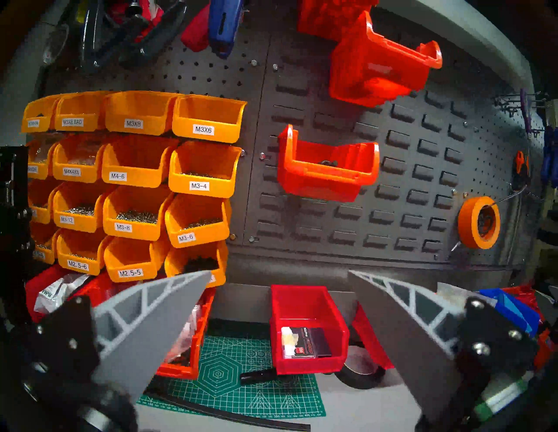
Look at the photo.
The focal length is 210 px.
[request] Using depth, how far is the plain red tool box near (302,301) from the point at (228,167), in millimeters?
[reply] 277 millimetres
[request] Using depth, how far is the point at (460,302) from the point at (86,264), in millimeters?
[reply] 698 millimetres
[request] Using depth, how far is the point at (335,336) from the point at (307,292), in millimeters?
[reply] 94 millimetres
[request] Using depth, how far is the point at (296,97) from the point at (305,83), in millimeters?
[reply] 28 millimetres
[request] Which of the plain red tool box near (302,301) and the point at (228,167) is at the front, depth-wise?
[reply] the point at (228,167)
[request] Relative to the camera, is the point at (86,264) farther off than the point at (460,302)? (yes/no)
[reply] no
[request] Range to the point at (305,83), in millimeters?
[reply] 335 millimetres
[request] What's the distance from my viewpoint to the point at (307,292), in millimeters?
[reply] 389 millimetres
